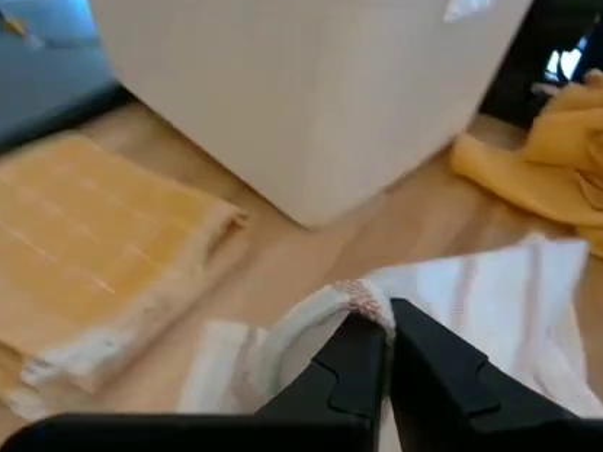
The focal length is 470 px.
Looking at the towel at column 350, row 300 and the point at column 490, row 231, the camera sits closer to the towel at column 350, row 300.
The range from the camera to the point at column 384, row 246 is 39.5 centimeters.
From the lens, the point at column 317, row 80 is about 29.6 centimeters away.
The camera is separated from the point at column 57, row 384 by 27.9 centimeters.
